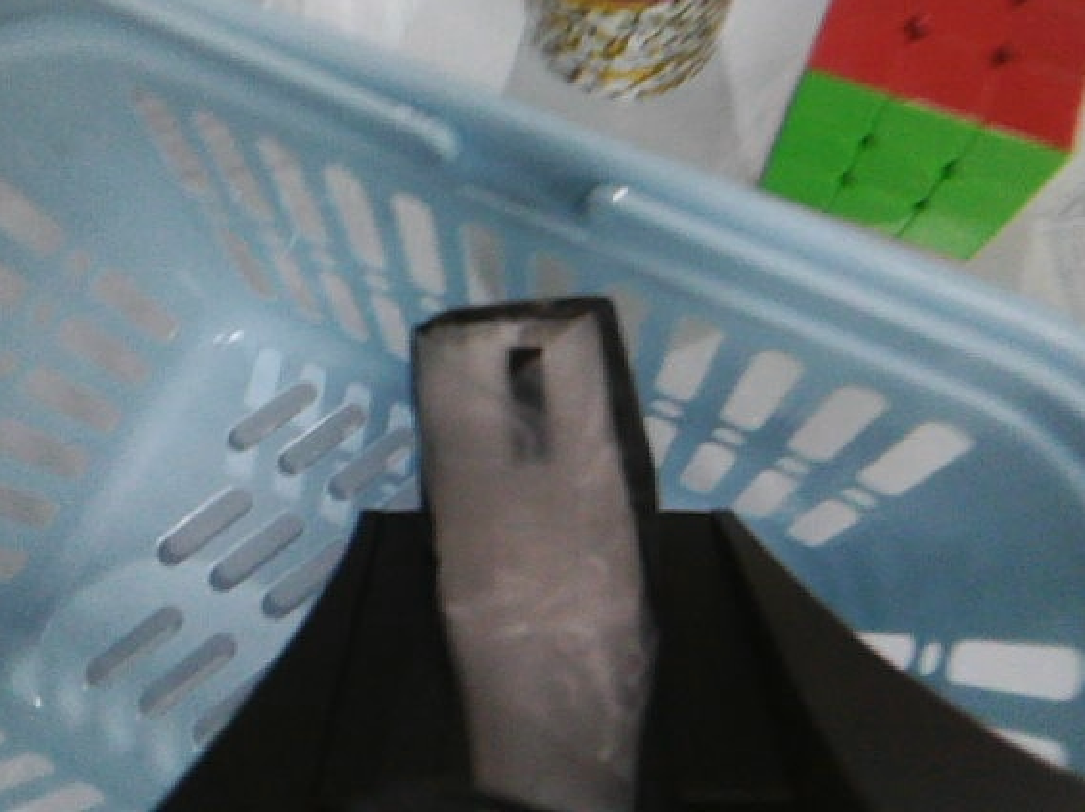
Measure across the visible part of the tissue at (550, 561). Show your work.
True span ≈ 2.1 cm
Edges: (437, 577), (640, 550)
Apparent span = sqrt((640 - 437)^2 + (577 - 550)^2) = 205 px
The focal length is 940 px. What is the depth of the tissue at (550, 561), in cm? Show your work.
Depth = focal length * true span / apparent span = 940 * 2.1 / 205 = 9.6 cm
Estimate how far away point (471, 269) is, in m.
0.25
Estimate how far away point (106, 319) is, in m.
0.32
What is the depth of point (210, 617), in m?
0.33
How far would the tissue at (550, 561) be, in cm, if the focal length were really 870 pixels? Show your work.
Depth = focal length * true span / apparent span = 870 * 2.1 / 205 = 8.9 cm
